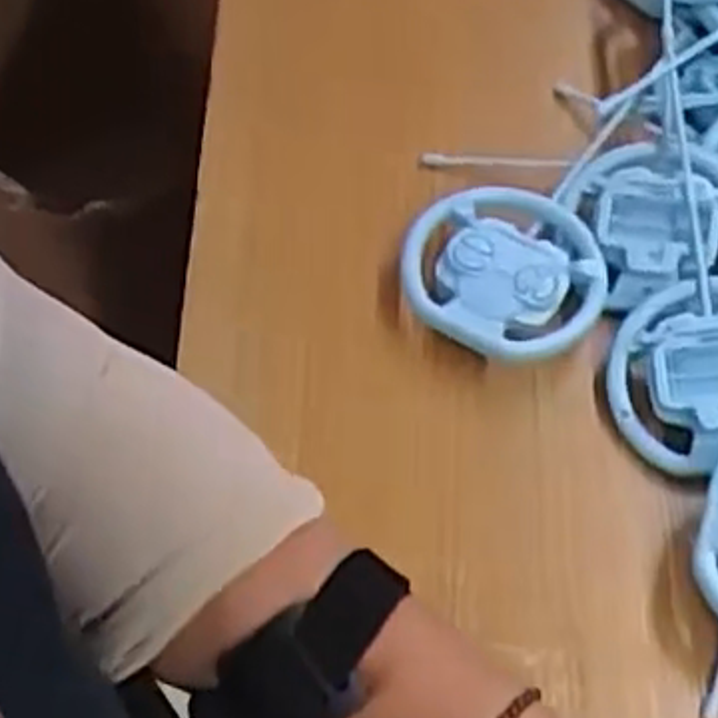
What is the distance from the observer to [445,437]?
651 millimetres

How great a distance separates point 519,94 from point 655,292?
371 millimetres

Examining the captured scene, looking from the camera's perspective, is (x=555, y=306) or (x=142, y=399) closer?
(x=142, y=399)

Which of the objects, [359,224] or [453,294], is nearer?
[453,294]

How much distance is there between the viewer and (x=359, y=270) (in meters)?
1.262

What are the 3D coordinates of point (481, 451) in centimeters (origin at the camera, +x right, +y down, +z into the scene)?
(6.3, 4.8, 63.9)

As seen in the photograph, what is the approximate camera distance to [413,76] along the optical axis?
1.114 meters

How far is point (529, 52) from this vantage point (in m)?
0.928

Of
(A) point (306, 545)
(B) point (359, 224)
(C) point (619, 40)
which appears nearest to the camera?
(A) point (306, 545)

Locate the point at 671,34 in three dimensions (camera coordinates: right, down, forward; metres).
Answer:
(0.188, -0.195, 0.740)

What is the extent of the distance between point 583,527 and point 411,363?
0.123 m

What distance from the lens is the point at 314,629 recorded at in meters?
0.362

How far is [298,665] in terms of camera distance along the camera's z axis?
1.175 ft

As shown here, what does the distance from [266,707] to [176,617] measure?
0.037 meters

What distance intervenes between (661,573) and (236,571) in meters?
0.305

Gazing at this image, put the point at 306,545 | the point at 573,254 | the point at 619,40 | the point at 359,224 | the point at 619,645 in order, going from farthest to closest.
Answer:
the point at 359,224
the point at 619,40
the point at 573,254
the point at 619,645
the point at 306,545

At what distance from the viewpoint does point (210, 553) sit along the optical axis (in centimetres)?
36.5

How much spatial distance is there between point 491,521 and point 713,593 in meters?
0.129

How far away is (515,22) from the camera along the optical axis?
923mm

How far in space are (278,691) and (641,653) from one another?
288 mm

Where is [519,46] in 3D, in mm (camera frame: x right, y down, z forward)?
(122, -236, 932)

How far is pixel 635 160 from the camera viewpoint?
26.87 inches
